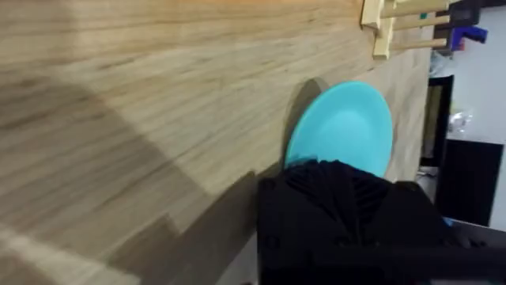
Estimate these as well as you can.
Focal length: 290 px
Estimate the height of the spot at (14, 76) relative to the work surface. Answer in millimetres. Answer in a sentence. It's 0mm up.
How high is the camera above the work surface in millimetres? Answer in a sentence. It's 91mm up.
